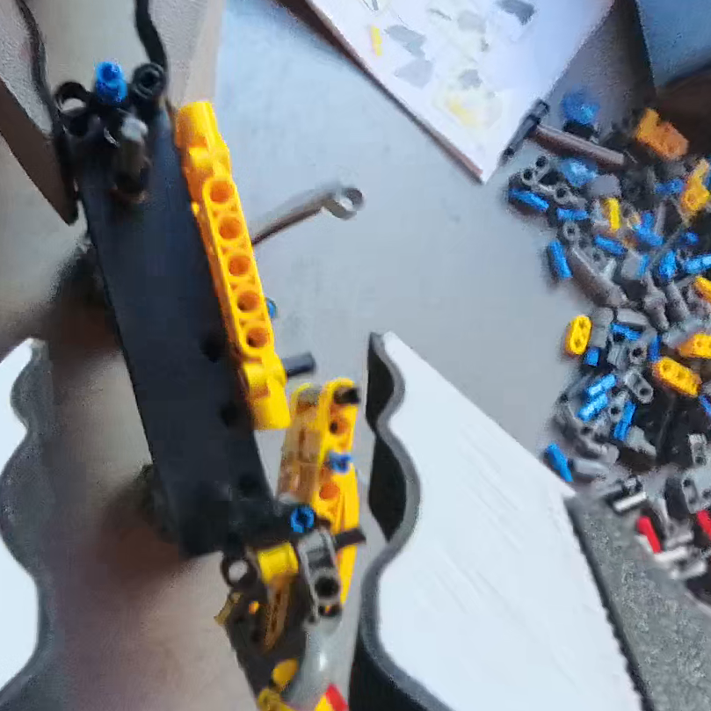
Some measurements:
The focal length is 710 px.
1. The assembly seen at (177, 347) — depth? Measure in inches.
6 inches
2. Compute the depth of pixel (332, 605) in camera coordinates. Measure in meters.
0.16 meters
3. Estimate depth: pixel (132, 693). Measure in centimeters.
23 centimeters
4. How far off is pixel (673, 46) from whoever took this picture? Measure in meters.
0.33 meters
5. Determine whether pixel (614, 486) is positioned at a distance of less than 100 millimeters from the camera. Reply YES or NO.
NO
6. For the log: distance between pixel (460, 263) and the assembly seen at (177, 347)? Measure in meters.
0.17 meters
